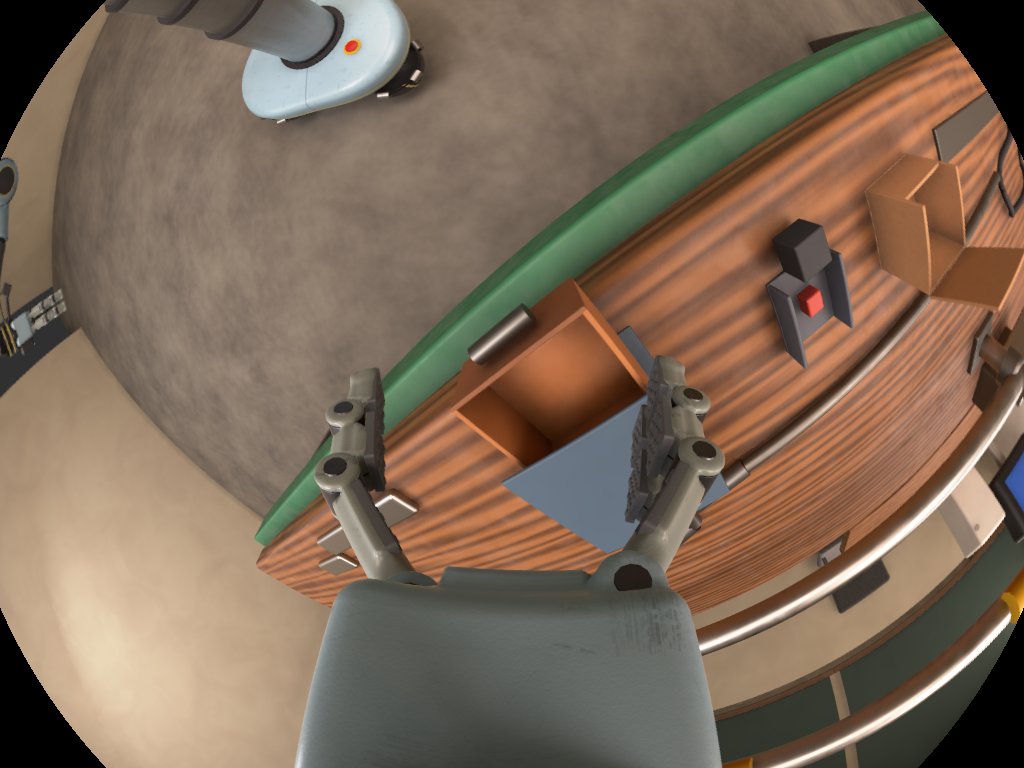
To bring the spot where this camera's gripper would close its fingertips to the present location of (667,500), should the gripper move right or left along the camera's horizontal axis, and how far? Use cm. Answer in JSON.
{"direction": "right", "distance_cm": 3.6}

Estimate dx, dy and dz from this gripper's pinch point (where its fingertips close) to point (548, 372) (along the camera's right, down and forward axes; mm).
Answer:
(30, -13, 136)

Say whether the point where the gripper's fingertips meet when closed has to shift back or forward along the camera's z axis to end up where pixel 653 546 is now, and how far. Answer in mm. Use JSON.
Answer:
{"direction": "back", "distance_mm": 82}

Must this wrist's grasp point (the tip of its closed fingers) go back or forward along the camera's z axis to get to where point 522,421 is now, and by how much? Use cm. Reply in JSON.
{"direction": "forward", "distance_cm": 15.4}

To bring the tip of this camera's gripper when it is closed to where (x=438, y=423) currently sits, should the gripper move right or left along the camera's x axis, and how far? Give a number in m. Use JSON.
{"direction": "left", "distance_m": 0.076}

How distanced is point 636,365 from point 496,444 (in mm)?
122

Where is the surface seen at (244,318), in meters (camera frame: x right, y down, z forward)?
(-1.159, -0.284, 1.119)

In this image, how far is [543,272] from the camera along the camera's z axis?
0.324 metres

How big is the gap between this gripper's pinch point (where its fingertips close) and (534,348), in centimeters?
6.3

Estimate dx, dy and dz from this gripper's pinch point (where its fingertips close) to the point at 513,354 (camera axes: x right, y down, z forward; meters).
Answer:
(0.000, -0.022, 0.067)

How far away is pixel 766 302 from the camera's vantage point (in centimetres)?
24.5

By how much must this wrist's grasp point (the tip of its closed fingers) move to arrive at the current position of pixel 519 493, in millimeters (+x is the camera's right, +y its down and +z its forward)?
(5, 82, 106)

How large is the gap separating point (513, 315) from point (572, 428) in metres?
0.146

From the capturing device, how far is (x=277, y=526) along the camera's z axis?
26.20 inches

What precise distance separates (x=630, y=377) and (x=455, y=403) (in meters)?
0.153

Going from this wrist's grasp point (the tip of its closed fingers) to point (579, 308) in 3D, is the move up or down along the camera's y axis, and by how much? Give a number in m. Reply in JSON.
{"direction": "up", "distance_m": 0.047}

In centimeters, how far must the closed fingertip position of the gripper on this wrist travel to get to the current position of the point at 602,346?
14.5

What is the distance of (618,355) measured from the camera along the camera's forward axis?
20.3 cm

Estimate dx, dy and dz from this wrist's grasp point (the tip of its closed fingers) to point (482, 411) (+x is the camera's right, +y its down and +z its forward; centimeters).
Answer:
(-2.3, 1.8, 11.1)

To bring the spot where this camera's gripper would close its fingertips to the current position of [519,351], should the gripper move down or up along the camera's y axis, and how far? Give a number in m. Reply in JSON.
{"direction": "up", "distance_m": 0.023}
